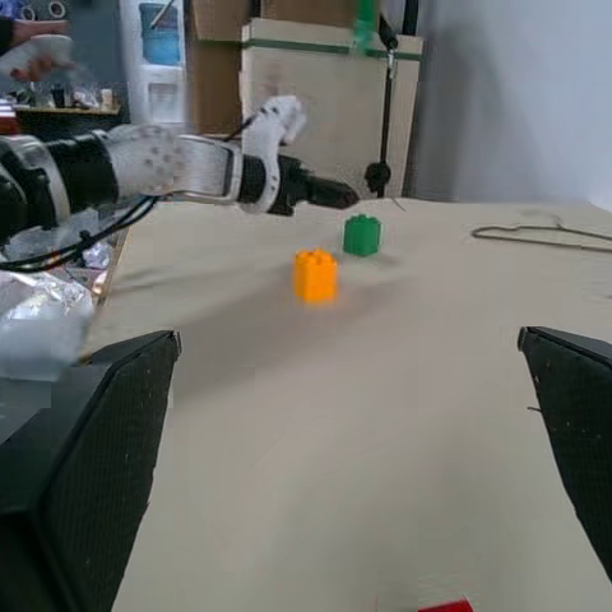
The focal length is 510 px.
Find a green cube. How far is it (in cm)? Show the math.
Pixel: (364, 230)
Endpoints: (360, 255), (364, 214)
Apparent size = √((364 - 360)² + (255 - 214)²) = 41 px
Actual size ≈ 4.9 cm
Depth = focal length · actual size / apparent size = 510 · 4.9 / 41 = 61.0 cm
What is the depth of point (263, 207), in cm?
50.3
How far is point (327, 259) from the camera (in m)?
0.475
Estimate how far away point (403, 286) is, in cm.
53.2
